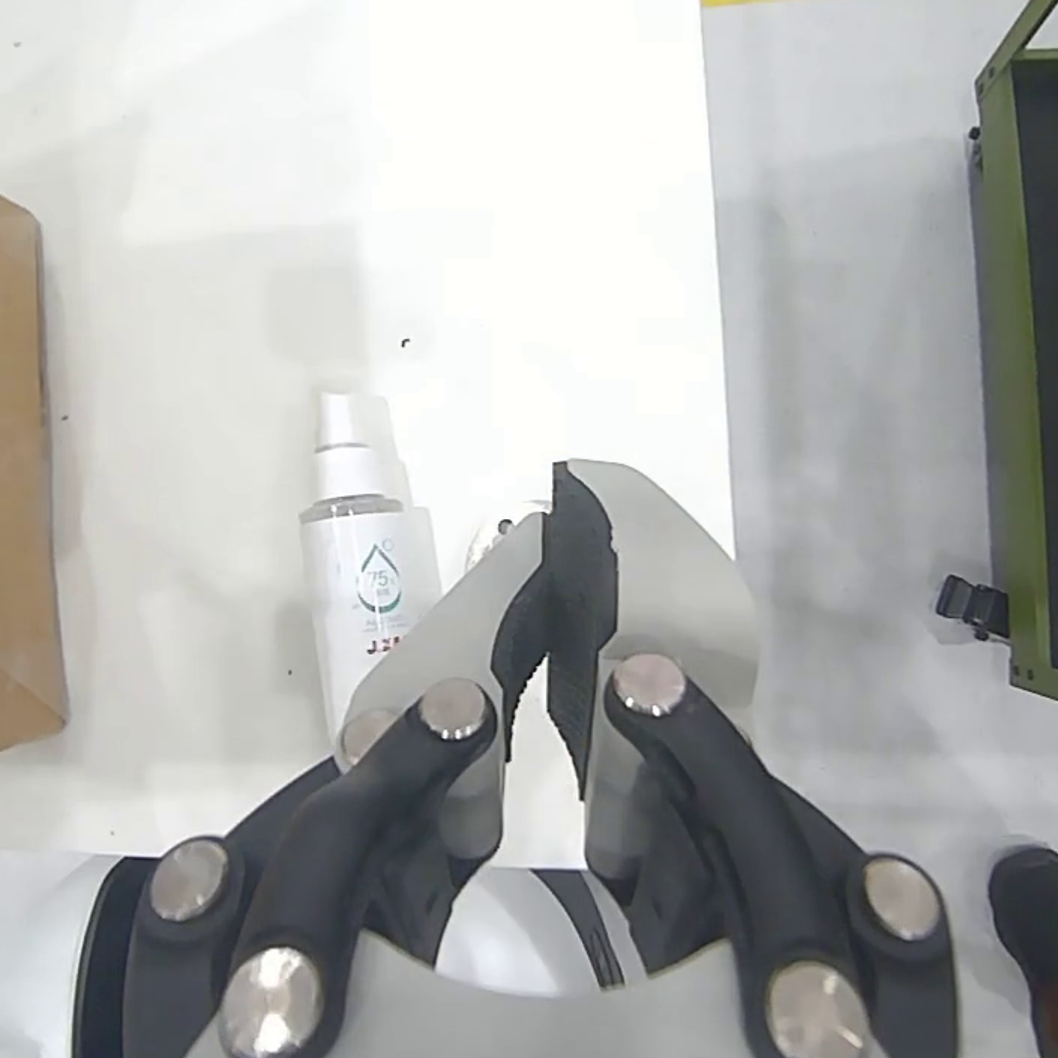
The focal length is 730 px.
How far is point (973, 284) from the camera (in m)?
0.869
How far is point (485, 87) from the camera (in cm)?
29.7
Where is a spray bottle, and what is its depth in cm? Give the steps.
Position in the image: (365, 548)
Opposite edges: (307, 566), (432, 548)
Size in pixels = √((432 - 307)² + (566 - 548)²) = 126 px
Actual size ≈ 4.7 cm
Depth = focal length · actual size / size in pixels = 730 · 4.7 / 126 = 27.2 cm
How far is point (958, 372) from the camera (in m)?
0.864
